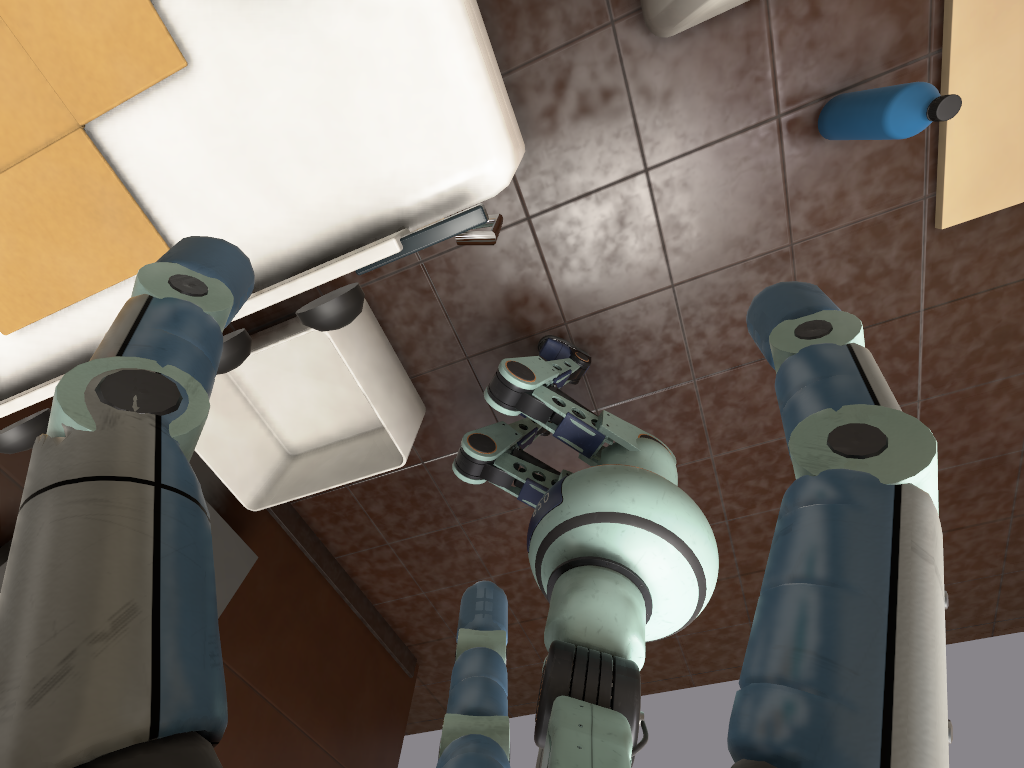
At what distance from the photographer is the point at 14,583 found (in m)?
0.047

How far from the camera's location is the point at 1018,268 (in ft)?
3.731

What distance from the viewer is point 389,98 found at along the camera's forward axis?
28.5cm

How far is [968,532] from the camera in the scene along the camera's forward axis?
5.126ft

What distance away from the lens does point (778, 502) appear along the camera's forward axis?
1.528m

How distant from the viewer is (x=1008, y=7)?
34.57 inches

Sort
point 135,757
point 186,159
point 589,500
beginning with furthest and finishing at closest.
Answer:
point 589,500 > point 186,159 > point 135,757

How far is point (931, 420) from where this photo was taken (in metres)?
1.355

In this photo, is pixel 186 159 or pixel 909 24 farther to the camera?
pixel 909 24

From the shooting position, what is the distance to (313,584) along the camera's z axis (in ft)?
5.282

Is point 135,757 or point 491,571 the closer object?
point 135,757

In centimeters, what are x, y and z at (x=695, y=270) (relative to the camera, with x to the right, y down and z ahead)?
(47.9, -29.7, 116.8)

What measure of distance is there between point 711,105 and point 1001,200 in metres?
0.723

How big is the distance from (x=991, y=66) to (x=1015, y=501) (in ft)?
4.517

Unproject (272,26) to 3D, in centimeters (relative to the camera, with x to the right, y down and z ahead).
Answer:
(-14.5, -21.6, 27.0)

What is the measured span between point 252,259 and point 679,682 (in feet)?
8.050

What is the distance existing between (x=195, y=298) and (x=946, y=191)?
1491 millimetres

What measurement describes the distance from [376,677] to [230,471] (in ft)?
3.544

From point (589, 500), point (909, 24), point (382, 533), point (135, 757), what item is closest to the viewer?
point (135, 757)

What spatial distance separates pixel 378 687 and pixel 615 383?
1522 mm

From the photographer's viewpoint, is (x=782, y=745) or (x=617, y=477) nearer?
(x=782, y=745)

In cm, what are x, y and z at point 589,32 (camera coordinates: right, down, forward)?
(16.3, -74.0, 94.1)

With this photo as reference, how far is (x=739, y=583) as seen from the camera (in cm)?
172.5
